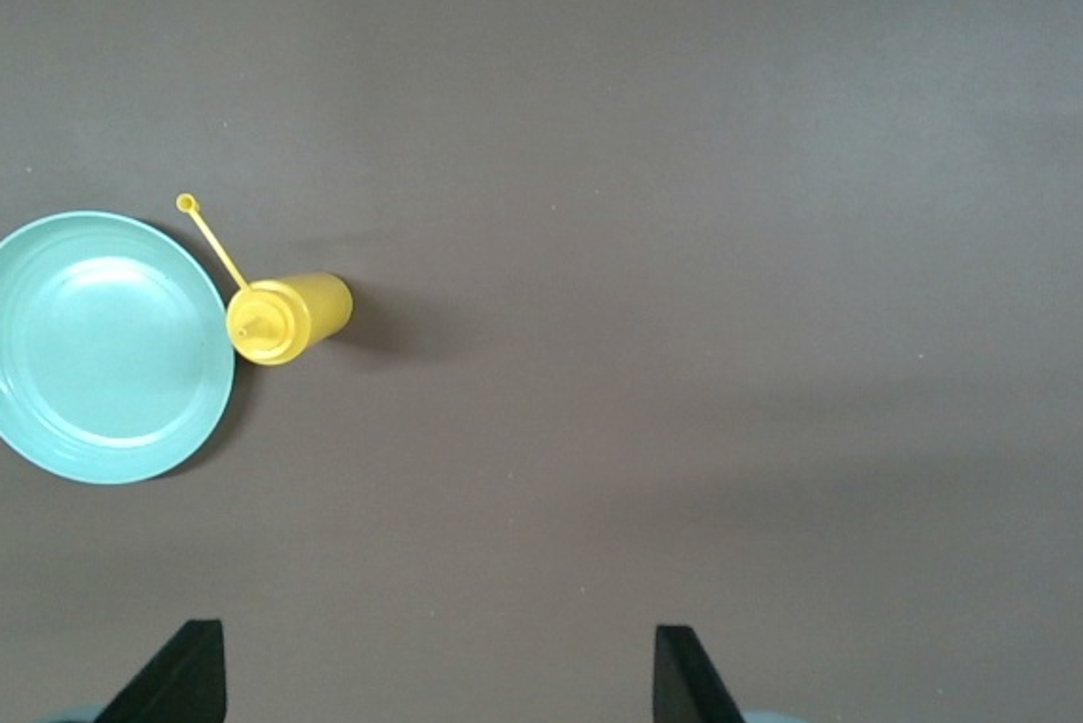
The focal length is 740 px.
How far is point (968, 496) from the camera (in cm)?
56.7
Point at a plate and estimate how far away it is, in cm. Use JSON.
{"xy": [99, 365], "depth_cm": 54.4}
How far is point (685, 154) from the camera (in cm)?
52.5
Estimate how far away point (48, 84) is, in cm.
51.8
